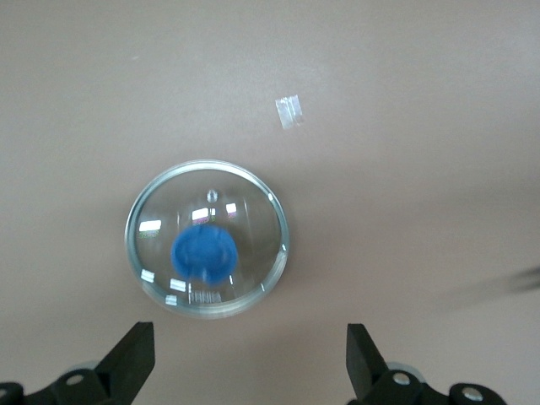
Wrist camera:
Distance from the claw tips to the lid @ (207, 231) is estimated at 155 mm.
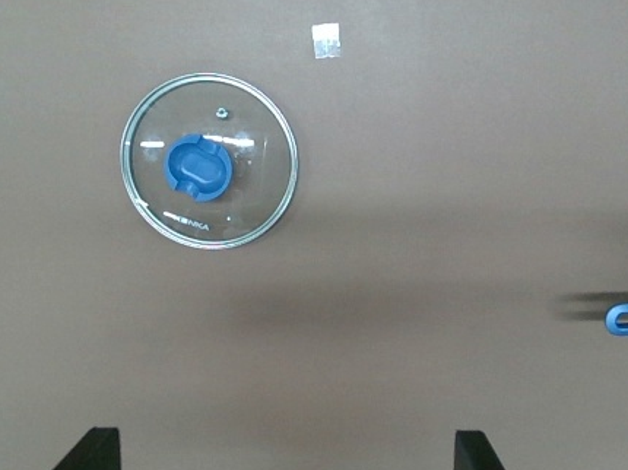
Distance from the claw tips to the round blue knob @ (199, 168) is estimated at 368 mm.
